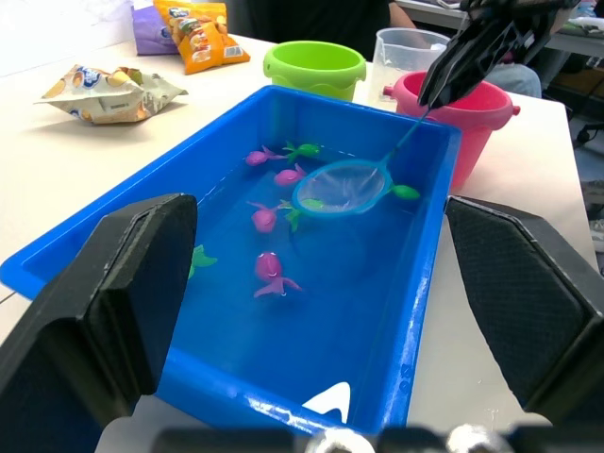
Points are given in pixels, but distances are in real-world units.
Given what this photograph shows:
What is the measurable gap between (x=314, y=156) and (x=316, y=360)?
23.7cm

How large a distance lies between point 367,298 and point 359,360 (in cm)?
4.7

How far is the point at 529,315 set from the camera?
0.07 meters

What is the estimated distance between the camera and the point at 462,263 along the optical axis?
0.09 m

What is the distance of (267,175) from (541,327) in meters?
0.32

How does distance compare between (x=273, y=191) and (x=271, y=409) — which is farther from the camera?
(x=273, y=191)

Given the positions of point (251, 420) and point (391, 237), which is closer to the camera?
point (251, 420)

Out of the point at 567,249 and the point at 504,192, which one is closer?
the point at 567,249

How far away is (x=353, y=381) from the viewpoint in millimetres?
205

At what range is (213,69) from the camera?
2.318 ft

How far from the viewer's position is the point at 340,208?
29.8 cm

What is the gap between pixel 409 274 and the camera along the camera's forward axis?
0.20m

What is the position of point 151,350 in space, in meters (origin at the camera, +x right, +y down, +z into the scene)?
(-0.026, 0.022, 0.067)

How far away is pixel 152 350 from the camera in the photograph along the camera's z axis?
6.7cm

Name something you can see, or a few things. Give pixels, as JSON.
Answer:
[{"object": "clear cup", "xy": [402, 52]}]

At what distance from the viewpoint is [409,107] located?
0.34m

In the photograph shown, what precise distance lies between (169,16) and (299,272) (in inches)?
23.50

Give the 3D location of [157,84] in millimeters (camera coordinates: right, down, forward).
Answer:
(-187, -188, 491)
